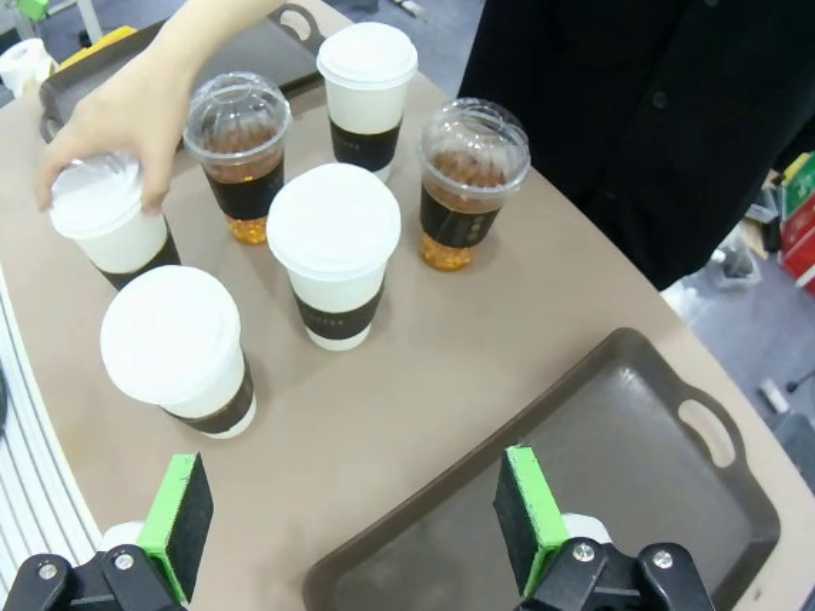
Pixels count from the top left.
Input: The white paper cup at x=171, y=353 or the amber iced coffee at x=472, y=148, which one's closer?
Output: The white paper cup
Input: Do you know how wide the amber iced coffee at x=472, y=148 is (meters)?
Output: 0.079 meters
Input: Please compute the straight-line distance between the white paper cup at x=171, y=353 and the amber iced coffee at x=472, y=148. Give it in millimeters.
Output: 252 millimeters
